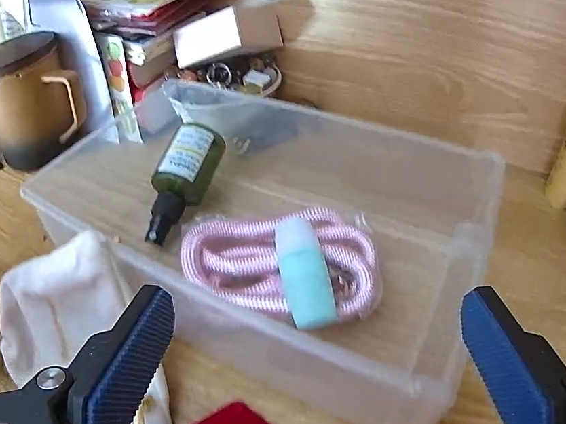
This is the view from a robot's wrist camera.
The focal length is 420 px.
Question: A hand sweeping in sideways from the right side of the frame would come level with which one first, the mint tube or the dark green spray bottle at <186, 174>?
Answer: the mint tube

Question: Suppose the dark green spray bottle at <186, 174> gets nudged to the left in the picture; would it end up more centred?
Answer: no

